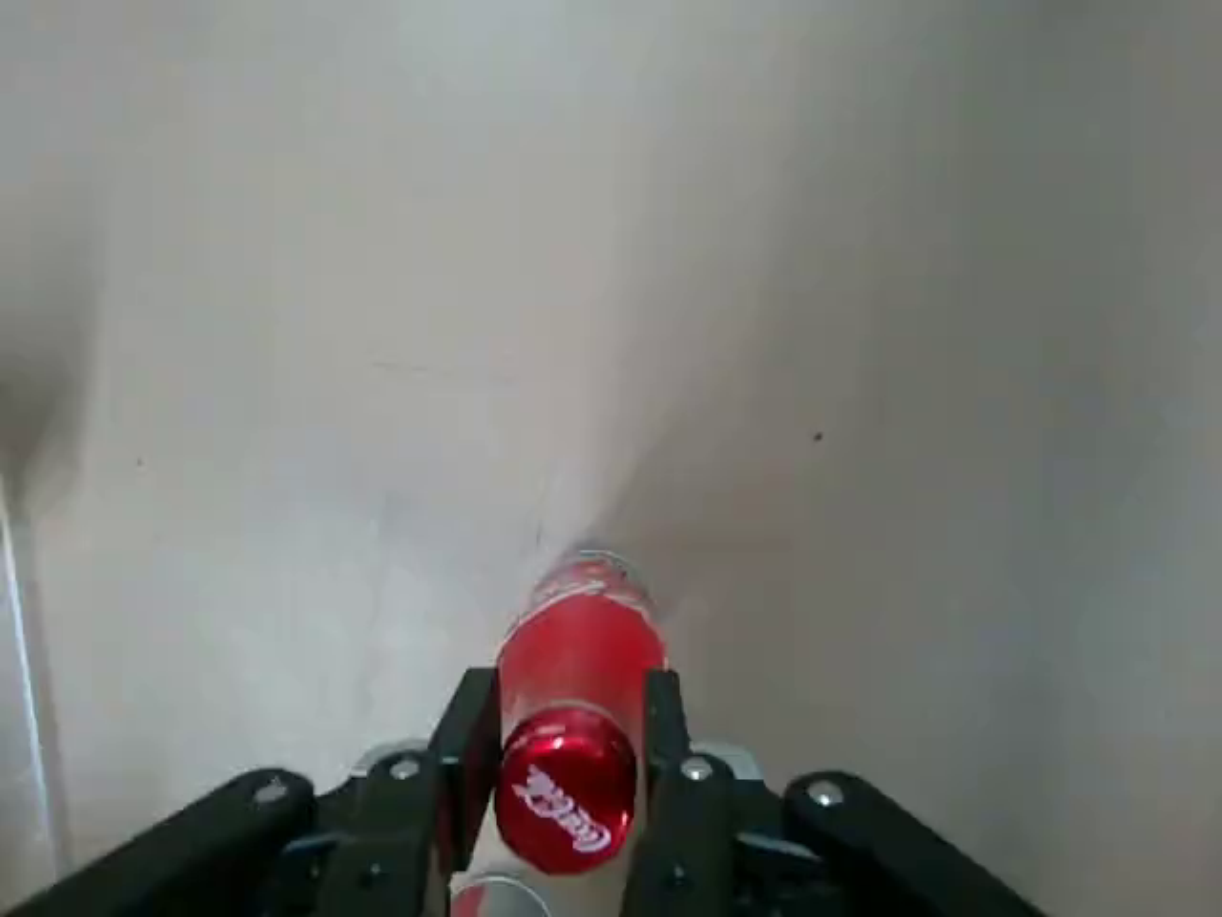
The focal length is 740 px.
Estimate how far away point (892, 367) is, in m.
0.32
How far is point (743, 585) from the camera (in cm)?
32.2
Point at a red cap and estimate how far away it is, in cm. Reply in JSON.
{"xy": [566, 791], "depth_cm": 13.4}
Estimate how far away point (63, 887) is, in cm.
8.5
